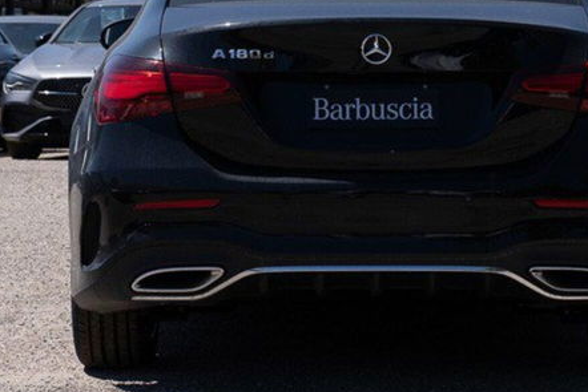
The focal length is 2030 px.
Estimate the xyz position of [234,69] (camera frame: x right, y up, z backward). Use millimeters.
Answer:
(-170, 363, -5819)

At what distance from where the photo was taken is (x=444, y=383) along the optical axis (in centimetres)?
631

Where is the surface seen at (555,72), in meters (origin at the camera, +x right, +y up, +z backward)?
(0.75, 0.36, -5.81)

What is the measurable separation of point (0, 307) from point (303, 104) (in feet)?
8.44

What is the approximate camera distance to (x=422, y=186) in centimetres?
575

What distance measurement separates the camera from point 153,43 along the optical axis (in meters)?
5.97

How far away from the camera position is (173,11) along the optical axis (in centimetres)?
614

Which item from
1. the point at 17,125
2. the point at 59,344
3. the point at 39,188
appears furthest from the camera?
the point at 17,125

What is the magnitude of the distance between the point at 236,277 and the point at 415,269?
51cm

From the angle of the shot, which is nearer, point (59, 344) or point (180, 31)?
point (180, 31)

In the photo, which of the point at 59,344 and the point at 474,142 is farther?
the point at 59,344

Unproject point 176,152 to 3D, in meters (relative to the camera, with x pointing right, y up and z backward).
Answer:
(-0.34, 0.13, -5.84)

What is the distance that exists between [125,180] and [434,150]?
90 cm

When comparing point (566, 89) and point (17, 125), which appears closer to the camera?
point (566, 89)

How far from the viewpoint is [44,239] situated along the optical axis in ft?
34.6

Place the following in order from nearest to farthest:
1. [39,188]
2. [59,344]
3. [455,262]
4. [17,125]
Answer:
1. [455,262]
2. [59,344]
3. [39,188]
4. [17,125]

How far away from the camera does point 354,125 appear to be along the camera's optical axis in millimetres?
5799

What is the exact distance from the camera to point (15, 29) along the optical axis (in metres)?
25.8

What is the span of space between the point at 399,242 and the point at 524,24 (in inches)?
28.7

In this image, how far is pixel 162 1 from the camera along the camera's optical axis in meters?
6.26

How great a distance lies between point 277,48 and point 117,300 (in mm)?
893

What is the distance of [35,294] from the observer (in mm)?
8372

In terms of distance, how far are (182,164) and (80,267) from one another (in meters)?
0.51
